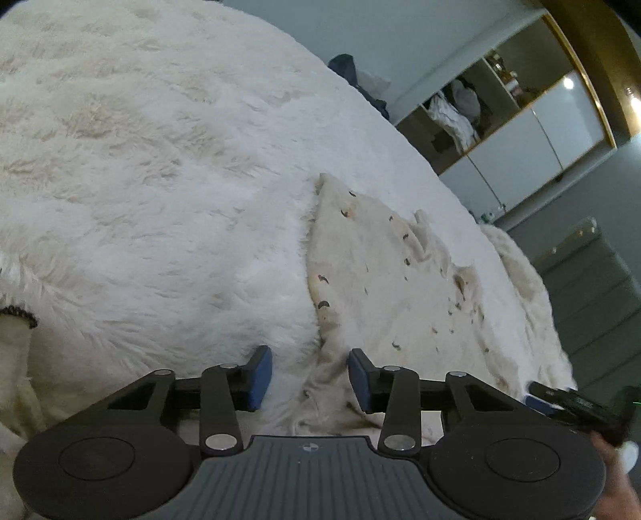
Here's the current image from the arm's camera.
Question: Which is the closer of the two, point <138, 369> or point <532, 351>?
Answer: point <138, 369>

Question: i need the depth for point <461, 177>
Answer: 165.4cm

Question: How far away does point <249, 175> sit from the point where this was shot?
Answer: 18.8cm

Question: Estimate the distance between the camera and point <396, 51>.
Answer: 147.3cm

Question: Depth of point <288, 101> from the viewer?
Answer: 33.2cm

Question: How far apart, point to point, are point <249, 175> and point <319, 185>?
Answer: 8.0cm

Question: How far does the camera sit from point <319, 185>?
Answer: 25.1cm

